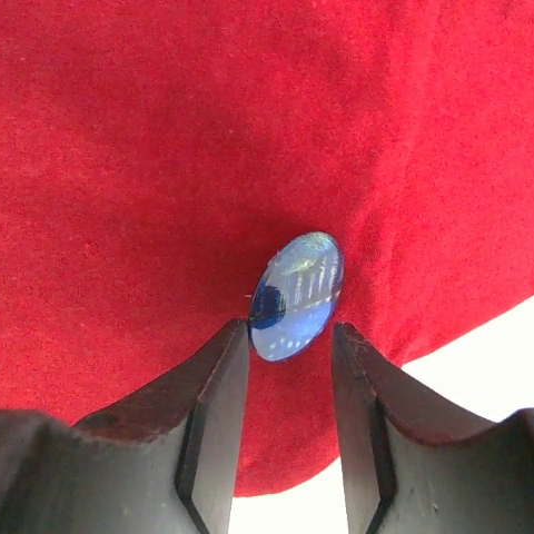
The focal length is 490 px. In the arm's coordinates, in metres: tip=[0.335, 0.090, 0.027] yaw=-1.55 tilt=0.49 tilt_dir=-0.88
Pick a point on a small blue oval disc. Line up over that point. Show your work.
Small blue oval disc: pixel (296, 295)
Where the gripper would land: (288, 325)
Gap right in the image ≈ 0.003 m
Gap up in the image ≈ 0.010 m
Image right, in the arm's axes = (cos(yaw), sin(yaw)) = (cos(-1.55), sin(-1.55)) = (0.021, -1.000)
Image up, in the arm's axes = (-sin(yaw), cos(yaw)) = (1.000, 0.021)
Move = gap right · image right + gap up · image up = 0.003 · (0.021, -1.000) + 0.010 · (1.000, 0.021) = (0.010, -0.003) m
Goal = tip + move = (0.335, 0.090) + (0.010, -0.003) = (0.345, 0.087) m
Distance to move = √(0.010² + (-0.003)²) = 0.010 m
Lined up already (within 0.02 m)? 0.010 < 0.02, so yes
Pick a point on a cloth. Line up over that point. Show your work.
Cloth: pixel (90, 149)
Where the gripper would land: (288, 325)
Gap right in the image ≈ -0.045 m
Gap up in the image ≈ 0.058 m
Image right, in the arm's axes = (cos(yaw), sin(yaw)) = (cos(-1.55), sin(-1.55)) = (0.021, -1.000)
Image up, in the arm's axes = (-sin(yaw), cos(yaw)) = (1.000, 0.021)
Move = gap right · image right + gap up · image up = -0.045 · (0.021, -1.000) + 0.058 · (1.000, 0.021) = (0.057, 0.046) m
Goal = tip + move = (0.335, 0.090) + (0.057, 0.046) = (0.392, 0.136) m
Distance to move = √(0.057² + 0.046²) = 0.073 m
Lined up already (within 0.02 m)? 0.073 ≥ 0.02, so no
